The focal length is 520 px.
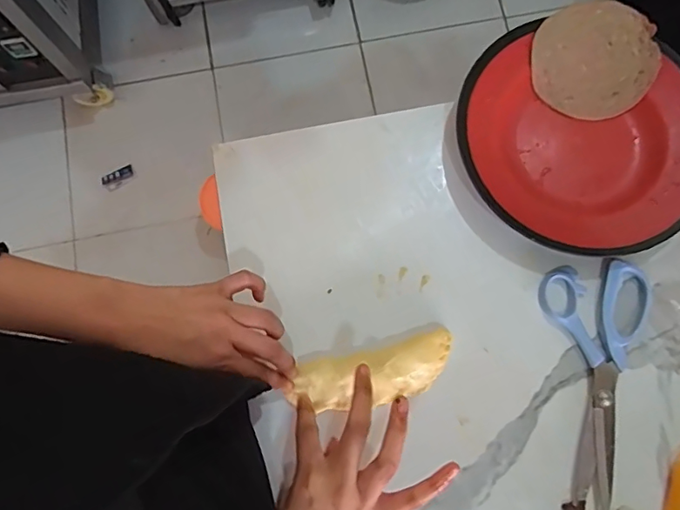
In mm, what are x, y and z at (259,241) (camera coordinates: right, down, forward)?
(-70, -12, 454)

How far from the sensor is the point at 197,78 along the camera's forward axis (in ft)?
4.718

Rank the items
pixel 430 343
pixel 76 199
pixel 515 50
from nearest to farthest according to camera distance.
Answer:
1. pixel 430 343
2. pixel 515 50
3. pixel 76 199

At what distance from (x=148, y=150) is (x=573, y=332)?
4.061 ft

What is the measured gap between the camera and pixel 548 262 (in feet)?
1.434

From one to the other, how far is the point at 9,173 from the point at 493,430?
146.7 cm

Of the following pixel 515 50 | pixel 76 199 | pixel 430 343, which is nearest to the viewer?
pixel 430 343

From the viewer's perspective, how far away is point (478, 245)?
44.2 cm

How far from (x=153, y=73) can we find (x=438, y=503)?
137.0 centimetres

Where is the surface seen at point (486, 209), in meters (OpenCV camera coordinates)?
(0.126, -0.039, 0.447)

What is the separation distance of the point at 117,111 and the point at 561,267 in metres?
1.311

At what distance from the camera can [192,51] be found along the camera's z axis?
145.0 cm

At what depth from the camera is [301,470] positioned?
340mm

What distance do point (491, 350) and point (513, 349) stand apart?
0.058ft

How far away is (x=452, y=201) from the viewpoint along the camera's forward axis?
0.452 meters

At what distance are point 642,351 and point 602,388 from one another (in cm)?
5.2

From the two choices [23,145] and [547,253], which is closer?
[547,253]

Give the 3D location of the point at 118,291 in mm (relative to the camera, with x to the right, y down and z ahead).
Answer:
(-152, 25, 360)

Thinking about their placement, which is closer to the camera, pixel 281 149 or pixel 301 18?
pixel 281 149

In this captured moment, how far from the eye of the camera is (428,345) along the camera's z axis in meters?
0.412

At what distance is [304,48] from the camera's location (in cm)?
144.1

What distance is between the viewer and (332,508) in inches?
12.81

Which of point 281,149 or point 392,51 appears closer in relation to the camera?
point 281,149
